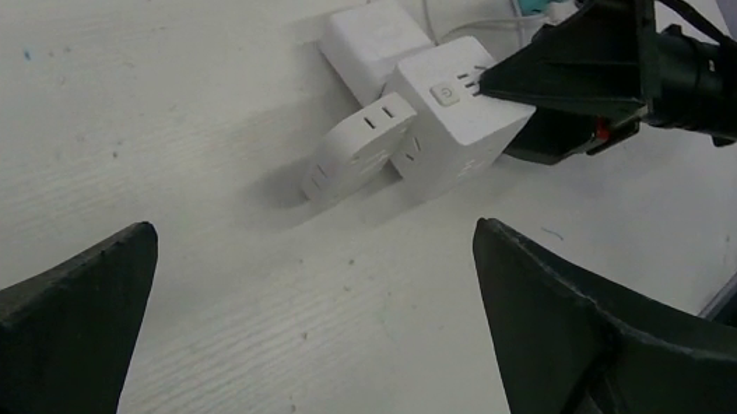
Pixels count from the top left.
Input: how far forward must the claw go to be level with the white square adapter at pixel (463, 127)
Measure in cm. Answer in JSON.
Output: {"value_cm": 10.0}
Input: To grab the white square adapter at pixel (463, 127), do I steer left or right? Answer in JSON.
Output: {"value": "right"}
